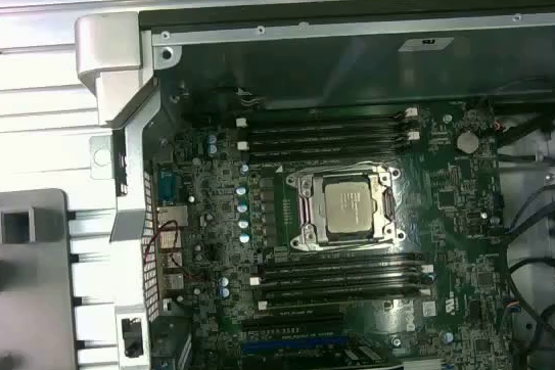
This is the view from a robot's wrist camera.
Suppose a robot drags the grey fixture plate at column 21, row 322 a little to the right. Relative to the image, is that toward the centre or away from the centre?
[A] away from the centre
[B] toward the centre

B

To turn away from the grey fixture plate at column 21, row 322, should the wrist camera pan left or right?
[A] right
[B] left

A

